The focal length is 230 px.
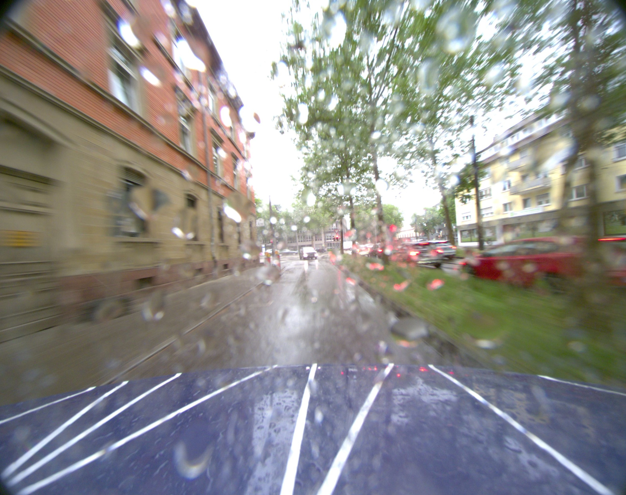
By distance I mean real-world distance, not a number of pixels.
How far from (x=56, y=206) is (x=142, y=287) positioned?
9.82 ft

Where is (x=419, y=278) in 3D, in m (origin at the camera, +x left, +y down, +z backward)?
(-3.45, 1.02, -7.34)

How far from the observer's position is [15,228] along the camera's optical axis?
162 inches

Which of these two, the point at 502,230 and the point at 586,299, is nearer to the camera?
the point at 586,299

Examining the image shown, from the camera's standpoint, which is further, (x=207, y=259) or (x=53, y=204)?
(x=207, y=259)

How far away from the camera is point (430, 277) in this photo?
826cm

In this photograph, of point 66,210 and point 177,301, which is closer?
point 66,210

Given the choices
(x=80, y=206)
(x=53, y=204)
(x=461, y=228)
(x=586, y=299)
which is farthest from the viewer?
(x=461, y=228)

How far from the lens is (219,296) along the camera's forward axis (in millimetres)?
8235

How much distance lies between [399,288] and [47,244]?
8.46m

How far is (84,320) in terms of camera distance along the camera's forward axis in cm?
476

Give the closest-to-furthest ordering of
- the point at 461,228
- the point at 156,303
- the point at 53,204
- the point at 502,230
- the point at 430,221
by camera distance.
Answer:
the point at 53,204 < the point at 156,303 < the point at 502,230 < the point at 461,228 < the point at 430,221

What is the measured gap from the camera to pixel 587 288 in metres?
2.60

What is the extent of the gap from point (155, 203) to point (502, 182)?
123 feet

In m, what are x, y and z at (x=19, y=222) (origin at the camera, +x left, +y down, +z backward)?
(5.35, -0.45, -4.17)

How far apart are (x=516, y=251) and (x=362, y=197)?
20.1m

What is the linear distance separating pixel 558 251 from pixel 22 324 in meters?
8.44

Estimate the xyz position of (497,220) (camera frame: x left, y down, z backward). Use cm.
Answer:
(-2485, -368, -3037)

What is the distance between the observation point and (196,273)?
9842 millimetres

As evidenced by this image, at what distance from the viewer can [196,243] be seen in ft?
33.5

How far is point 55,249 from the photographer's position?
465 centimetres

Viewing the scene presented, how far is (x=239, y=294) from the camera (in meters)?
8.71

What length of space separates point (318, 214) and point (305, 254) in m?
46.6
